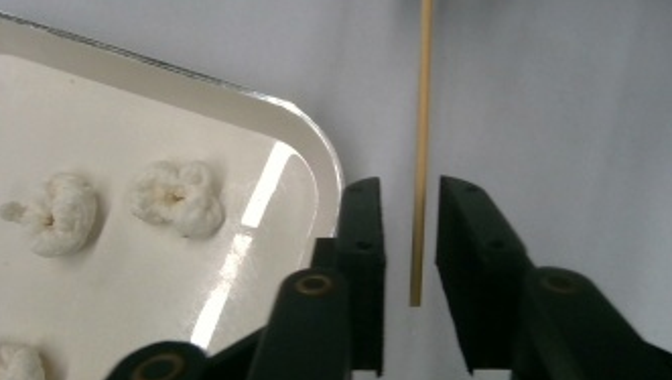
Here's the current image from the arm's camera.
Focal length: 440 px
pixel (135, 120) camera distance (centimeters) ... 15
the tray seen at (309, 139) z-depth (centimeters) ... 14
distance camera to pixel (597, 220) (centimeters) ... 14
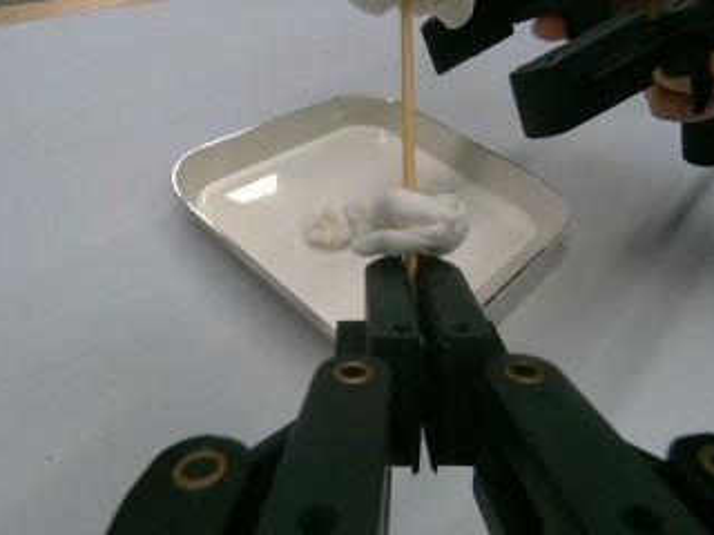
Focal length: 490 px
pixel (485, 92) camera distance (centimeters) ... 36
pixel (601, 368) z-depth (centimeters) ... 19
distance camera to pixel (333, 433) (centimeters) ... 6
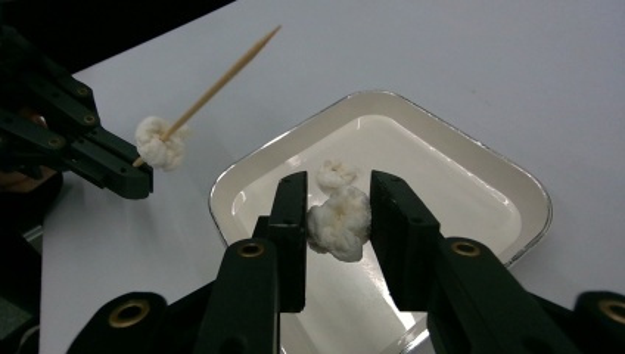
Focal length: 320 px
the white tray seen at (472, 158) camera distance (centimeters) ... 19
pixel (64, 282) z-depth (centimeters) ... 21
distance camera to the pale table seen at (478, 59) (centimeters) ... 26
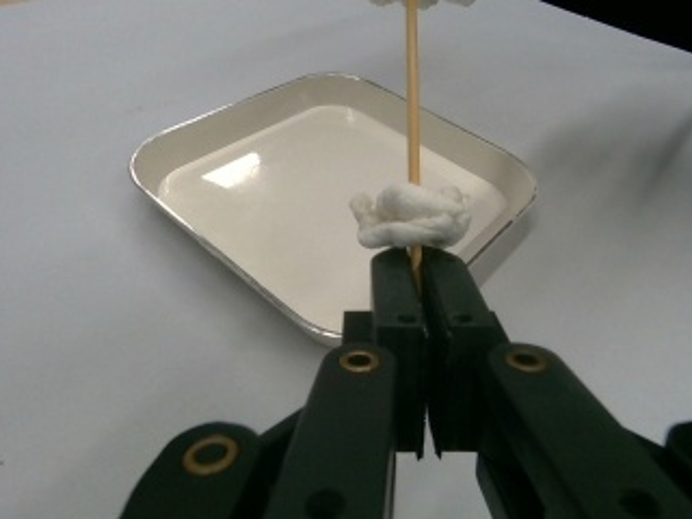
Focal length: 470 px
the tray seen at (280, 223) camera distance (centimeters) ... 21
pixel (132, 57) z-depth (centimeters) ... 31
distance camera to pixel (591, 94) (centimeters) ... 34
